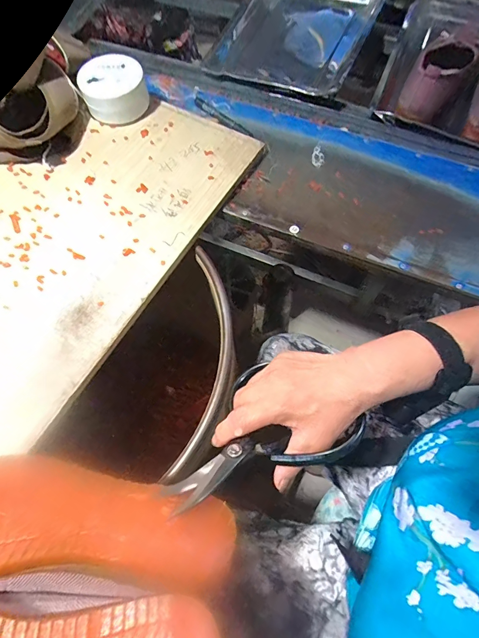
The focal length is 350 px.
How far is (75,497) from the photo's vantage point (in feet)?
0.809

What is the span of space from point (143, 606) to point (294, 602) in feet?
0.715

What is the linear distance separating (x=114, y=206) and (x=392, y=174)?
17.59 inches

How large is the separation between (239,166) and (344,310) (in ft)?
2.154

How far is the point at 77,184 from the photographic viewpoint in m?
0.530

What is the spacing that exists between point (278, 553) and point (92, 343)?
12.99 inches

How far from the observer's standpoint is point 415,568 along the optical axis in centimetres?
23.4

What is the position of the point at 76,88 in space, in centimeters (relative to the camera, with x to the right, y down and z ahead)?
(-26.3, -37.2, 56.2)

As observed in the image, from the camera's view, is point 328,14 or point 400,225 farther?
point 328,14

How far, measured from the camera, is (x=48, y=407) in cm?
40.2

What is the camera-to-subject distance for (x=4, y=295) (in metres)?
0.457

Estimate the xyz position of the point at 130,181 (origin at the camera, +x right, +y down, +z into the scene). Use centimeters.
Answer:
(-16.8, -21.3, 53.7)

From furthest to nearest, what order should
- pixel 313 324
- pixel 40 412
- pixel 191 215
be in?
pixel 313 324 → pixel 191 215 → pixel 40 412

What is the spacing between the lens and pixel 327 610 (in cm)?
34.1

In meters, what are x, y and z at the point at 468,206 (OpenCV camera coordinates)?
(0.355, -0.175, 0.539)

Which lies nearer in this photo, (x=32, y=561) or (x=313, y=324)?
(x=32, y=561)

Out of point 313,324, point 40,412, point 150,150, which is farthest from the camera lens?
point 313,324

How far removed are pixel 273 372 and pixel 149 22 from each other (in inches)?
61.46

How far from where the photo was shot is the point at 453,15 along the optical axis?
66.8cm

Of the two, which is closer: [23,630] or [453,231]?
[23,630]

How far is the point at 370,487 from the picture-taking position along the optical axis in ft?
1.357

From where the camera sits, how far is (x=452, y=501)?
0.768 ft

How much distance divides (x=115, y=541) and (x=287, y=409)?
0.149 m
